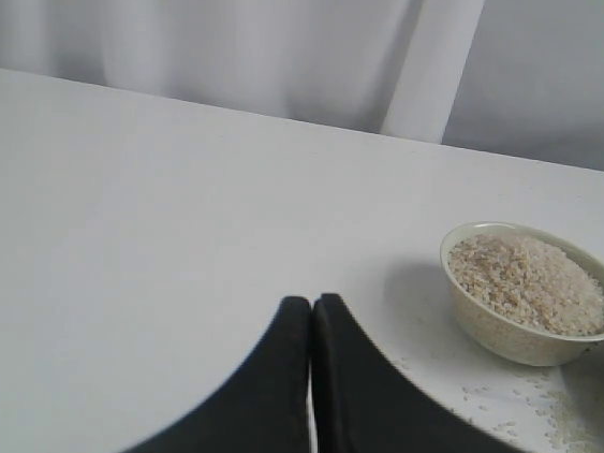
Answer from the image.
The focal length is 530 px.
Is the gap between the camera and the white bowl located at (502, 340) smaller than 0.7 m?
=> Yes.
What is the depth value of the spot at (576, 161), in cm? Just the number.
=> 70.9
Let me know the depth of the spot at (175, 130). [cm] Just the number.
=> 60.8
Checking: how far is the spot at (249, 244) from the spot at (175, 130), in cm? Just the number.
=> 22.8
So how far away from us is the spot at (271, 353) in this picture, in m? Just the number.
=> 0.089
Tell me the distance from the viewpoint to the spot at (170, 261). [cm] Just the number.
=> 41.6
